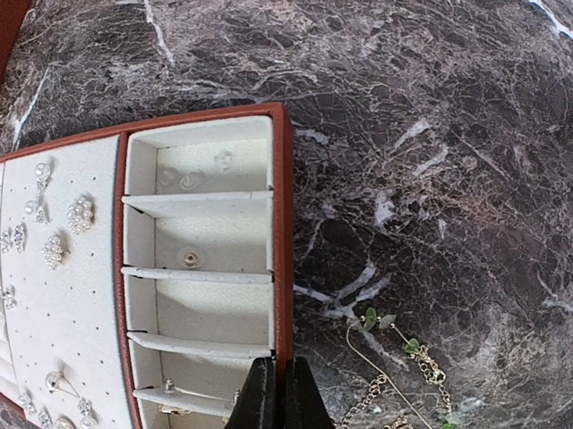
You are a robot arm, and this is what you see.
Q1. Depth reading at pixel 161,346?
A1. 9.4 centimetres.

Q2. What's the depth to the cream slotted tray at 284,223?
A2. 9.0 centimetres.

Q3. How far from pixel 503,24 is the cream slotted tray at 284,223?
A3. They're about 19.2 centimetres apart.

Q4. I need to know: is pixel 209,364 nearer the camera than pixel 308,346 is?
A4. Yes.

Q5. So how far away from us is pixel 503,24 in this picture?
A5. Estimated at 13.1 centimetres.

Q6. How far into the scene is pixel 328,58, counting from the camera?
A6. 13.9 centimetres, roughly.

